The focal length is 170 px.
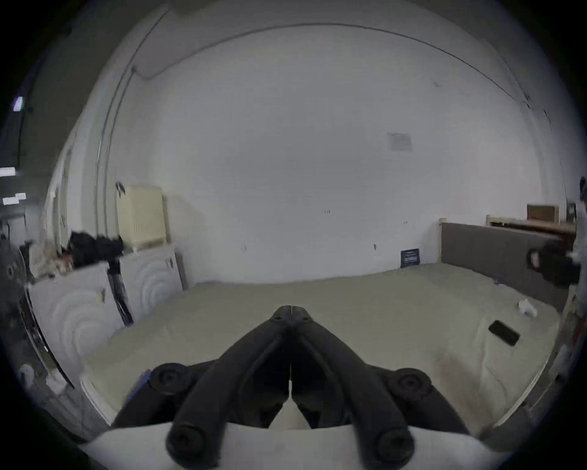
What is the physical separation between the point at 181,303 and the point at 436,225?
6.518 feet

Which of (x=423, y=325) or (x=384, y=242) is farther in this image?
(x=384, y=242)

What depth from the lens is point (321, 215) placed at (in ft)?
4.024

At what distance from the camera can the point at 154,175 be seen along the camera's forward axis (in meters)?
1.318

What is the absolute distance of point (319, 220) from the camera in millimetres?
1230

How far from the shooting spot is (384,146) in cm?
113.2

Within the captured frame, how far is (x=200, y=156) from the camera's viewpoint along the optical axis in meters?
1.258

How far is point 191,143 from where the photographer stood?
1253 mm

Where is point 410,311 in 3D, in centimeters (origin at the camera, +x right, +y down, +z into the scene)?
(50.5, 33.1, 59.9)

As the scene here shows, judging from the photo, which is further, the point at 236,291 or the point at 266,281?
the point at 266,281

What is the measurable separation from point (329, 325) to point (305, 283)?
0.537 metres

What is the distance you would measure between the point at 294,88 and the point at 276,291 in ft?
5.234

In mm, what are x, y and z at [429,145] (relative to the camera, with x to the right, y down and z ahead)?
(1187, -785, 1082)

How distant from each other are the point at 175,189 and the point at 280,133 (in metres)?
1.033

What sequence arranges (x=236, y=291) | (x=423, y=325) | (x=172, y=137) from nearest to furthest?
1. (x=423, y=325)
2. (x=236, y=291)
3. (x=172, y=137)

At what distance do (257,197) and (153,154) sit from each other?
1.307 meters

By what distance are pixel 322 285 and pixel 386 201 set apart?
77.5 cm

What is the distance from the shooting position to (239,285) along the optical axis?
3.943ft

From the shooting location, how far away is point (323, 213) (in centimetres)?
122.4

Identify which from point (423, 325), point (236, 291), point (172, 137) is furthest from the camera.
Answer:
point (172, 137)

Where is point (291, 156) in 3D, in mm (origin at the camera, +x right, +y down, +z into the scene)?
(-16, -577, 1202)

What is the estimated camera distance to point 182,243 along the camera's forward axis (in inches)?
53.01
